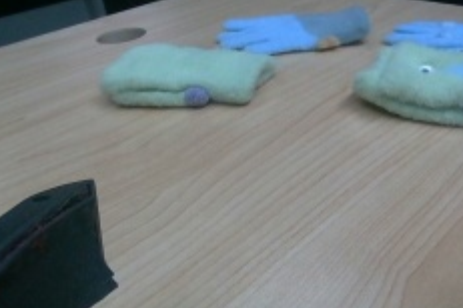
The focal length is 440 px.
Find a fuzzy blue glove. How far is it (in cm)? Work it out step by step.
Pixel: (285, 33)
Endpoints: (219, 40), (370, 25)
Apparent size = √((370 - 219)² + (40 - 25)²) = 152 px
True size ≈ 13.1 cm
Depth = focal length × true size / apparent size = 440 × 13.1 / 152 = 37.9 cm
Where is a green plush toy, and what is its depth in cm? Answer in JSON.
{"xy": [447, 89], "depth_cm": 24.9}
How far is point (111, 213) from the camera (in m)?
0.21
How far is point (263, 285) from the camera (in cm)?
16.8
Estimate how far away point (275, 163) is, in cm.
23.5
